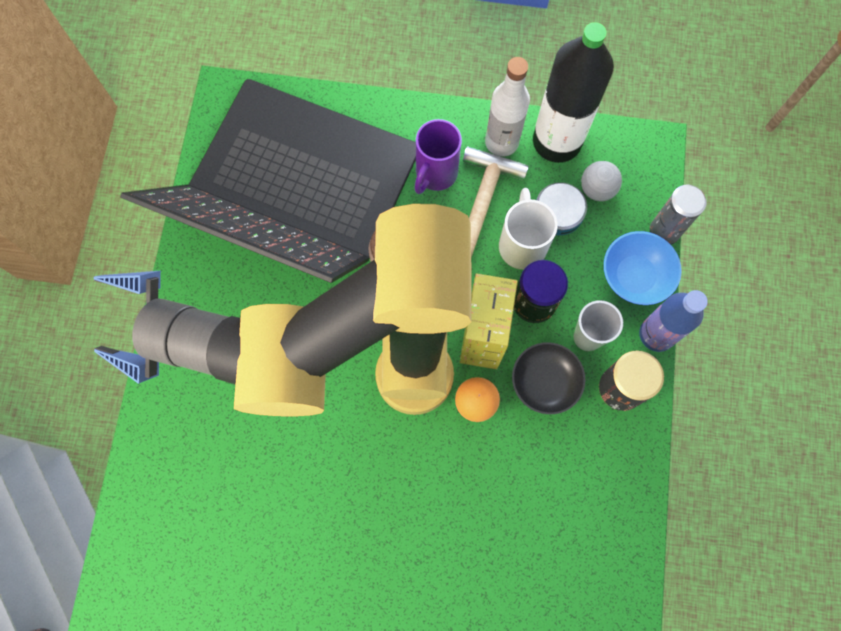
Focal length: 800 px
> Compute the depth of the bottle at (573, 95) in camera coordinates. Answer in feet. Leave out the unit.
3.9
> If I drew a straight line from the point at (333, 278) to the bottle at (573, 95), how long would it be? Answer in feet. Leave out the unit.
1.5
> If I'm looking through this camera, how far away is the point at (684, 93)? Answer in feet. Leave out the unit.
8.0
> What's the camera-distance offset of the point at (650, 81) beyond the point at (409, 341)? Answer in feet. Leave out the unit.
5.0
